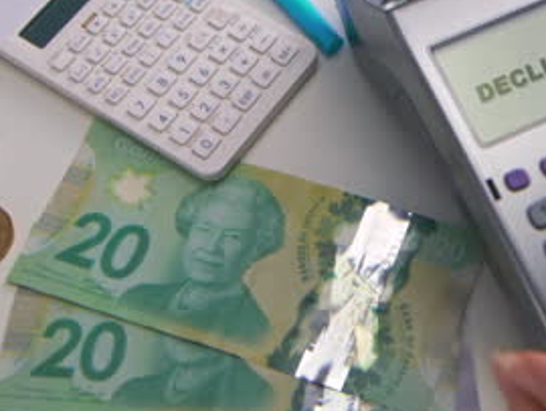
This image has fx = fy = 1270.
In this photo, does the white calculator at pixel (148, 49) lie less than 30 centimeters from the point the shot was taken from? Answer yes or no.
No.
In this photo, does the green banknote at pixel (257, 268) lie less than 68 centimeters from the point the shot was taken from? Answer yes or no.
Yes.
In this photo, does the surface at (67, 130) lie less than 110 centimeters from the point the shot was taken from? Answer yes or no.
Yes.
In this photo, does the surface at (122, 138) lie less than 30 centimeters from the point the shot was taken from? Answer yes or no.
No.
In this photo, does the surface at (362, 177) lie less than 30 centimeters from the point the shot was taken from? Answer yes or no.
No.
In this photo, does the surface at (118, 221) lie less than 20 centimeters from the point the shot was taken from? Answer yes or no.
No.
